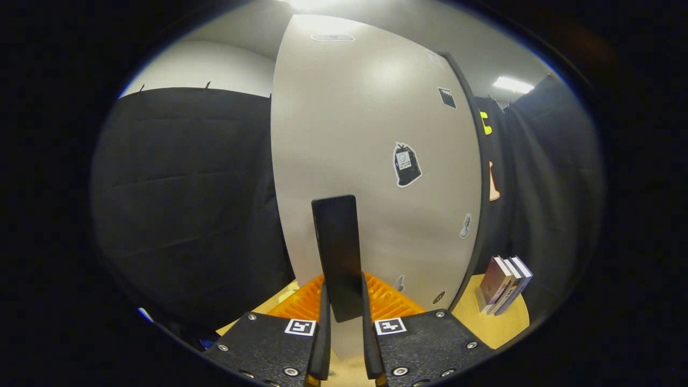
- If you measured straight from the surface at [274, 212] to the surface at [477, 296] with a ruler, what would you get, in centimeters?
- That's roughly 51.2 cm.
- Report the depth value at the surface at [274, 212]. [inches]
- I'd say 17.7 in.
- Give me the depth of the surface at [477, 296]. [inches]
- Depth: 7.5 in.
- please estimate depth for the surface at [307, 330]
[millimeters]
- The camera is 55 mm from the surface at [307, 330].
